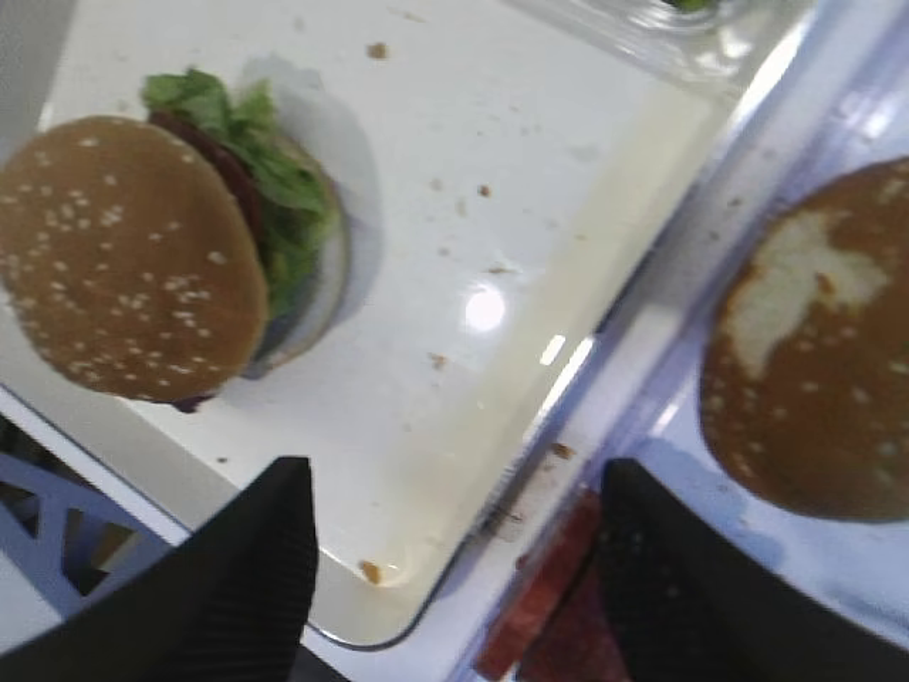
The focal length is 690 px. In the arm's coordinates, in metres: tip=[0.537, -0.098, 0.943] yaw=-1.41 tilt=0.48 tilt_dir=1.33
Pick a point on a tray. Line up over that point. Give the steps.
Tray: at (509, 195)
Going straight down, the gripper lands at: (614, 357)
Gap right in the picture: about -0.036 m
Gap up in the picture: about 0.051 m
Picture right, in the arm's axes = (cos(yaw), sin(yaw)) = (cos(-1.41), sin(-1.41)) = (0.160, -0.987)
Picture up, in the arm's axes = (-sin(yaw), cos(yaw)) = (0.987, 0.160)
Move = gap right * picture right + gap up * picture up = -0.036 * (0.160, -0.987) + 0.051 * (0.987, 0.160) = (0.045, 0.044) m
Goal = tip + move = (0.537, -0.098) + (0.045, 0.044) = (0.582, -0.054) m
Distance to move = sqrt(0.045^2 + 0.044^2) = 0.063 m
Lined up before moving (within 0.02 m)? 0.063 >= 0.02, so no
